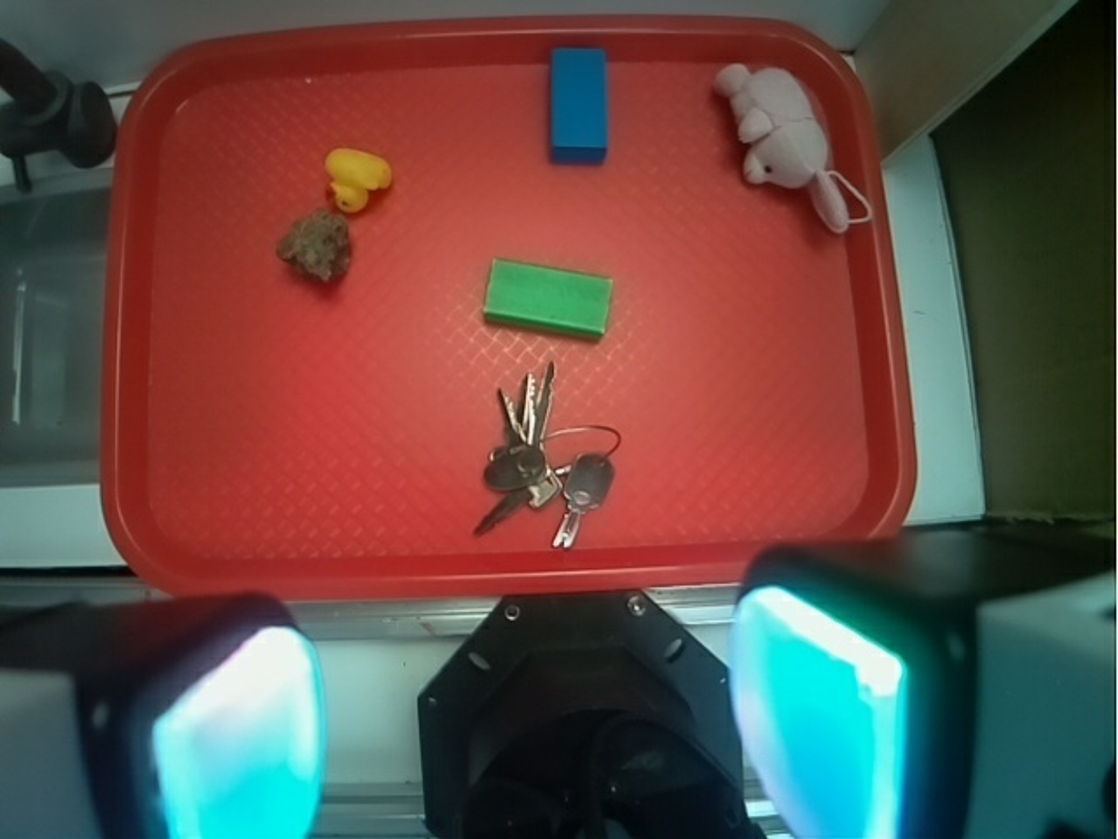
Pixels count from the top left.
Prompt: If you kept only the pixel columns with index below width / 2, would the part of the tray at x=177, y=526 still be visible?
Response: yes

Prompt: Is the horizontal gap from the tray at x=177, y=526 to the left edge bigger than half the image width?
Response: no

